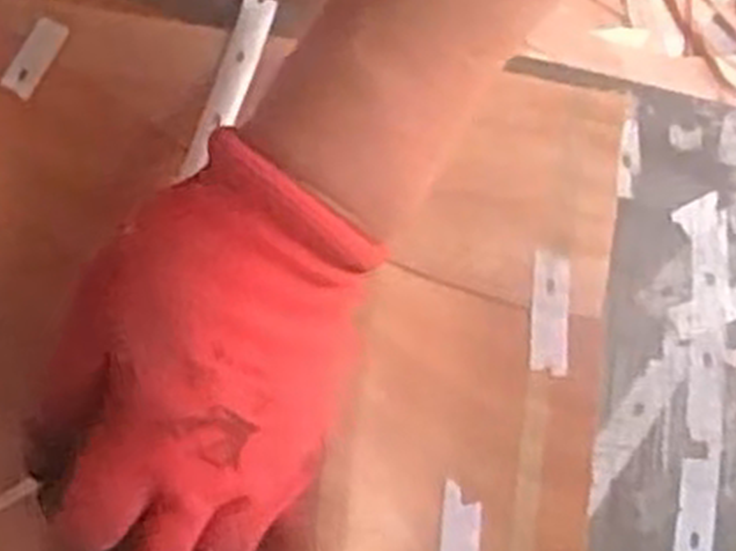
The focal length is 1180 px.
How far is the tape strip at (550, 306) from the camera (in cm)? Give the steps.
Edges: (552, 252), (548, 375)
True span ≈ 4.5 cm
Apparent span = √((552 − 548)² + (375 − 252)²) = 123 px
Distance = focal length × true span / apparent span = 1180 × 4.5 / 123 = 43.2 cm
